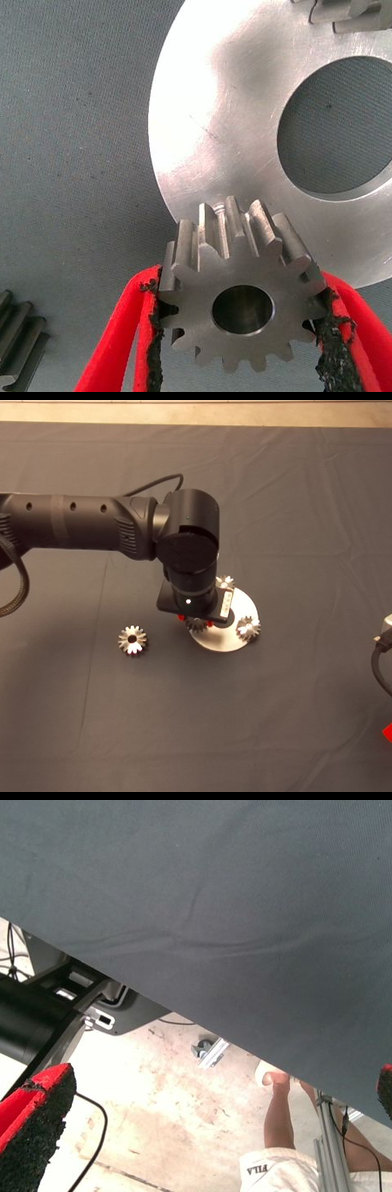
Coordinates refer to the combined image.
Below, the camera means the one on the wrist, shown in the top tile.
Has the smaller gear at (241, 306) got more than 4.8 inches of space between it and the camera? no
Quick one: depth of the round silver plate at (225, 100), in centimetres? 11.2 centimetres
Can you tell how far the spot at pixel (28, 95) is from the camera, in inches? 4.6 inches
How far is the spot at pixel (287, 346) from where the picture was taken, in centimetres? 8.5 centimetres
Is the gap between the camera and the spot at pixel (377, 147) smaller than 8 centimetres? no
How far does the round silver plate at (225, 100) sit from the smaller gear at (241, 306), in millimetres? 64 millimetres
